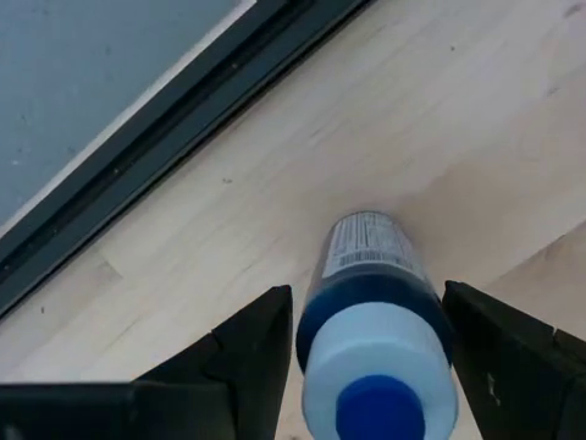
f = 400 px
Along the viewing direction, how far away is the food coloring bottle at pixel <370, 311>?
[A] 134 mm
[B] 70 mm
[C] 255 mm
[B]
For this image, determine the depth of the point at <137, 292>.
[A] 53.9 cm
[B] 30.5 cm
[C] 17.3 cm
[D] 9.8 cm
[C]
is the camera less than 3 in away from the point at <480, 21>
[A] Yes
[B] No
[B]
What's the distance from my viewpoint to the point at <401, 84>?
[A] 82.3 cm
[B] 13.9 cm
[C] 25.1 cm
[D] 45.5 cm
[B]
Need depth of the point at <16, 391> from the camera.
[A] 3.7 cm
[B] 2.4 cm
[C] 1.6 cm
[A]
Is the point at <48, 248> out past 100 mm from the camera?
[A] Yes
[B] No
[A]
